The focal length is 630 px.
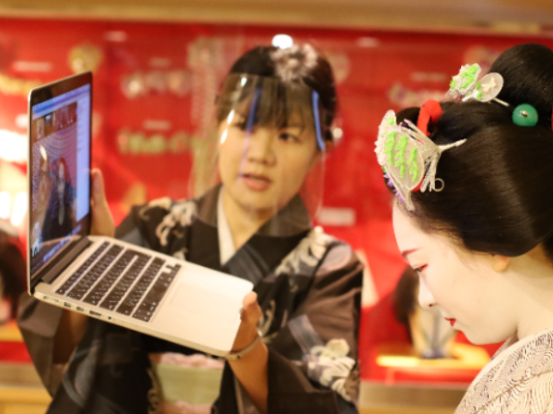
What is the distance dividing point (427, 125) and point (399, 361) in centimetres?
140

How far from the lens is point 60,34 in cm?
208

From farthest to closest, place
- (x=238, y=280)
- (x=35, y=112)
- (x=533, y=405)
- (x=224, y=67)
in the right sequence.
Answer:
(x=224, y=67) > (x=238, y=280) > (x=35, y=112) > (x=533, y=405)

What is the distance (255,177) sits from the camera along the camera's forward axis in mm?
1259

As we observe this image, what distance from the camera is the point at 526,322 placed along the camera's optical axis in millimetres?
801

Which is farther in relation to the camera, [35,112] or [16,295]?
[16,295]

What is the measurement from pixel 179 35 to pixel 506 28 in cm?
103

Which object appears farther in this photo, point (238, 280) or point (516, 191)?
point (238, 280)

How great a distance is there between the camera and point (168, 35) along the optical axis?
2047 millimetres

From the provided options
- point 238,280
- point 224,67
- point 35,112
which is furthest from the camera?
point 224,67

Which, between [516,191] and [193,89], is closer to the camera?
[516,191]

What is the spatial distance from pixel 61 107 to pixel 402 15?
1.22m

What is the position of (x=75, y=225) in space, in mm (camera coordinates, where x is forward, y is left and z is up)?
(1167, 369, -35)

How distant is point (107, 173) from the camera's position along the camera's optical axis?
2113 millimetres

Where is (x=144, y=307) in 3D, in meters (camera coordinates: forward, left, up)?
(1.01, 0.21, -0.16)

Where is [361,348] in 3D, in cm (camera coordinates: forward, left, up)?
(208, -29, -47)

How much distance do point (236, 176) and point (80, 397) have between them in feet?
1.76

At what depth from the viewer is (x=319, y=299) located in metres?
1.24

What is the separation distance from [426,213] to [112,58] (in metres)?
1.55

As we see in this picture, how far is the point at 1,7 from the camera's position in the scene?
2.01m

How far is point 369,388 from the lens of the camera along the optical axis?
200 centimetres

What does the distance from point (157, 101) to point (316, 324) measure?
116cm

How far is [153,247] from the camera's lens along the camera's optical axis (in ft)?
4.36
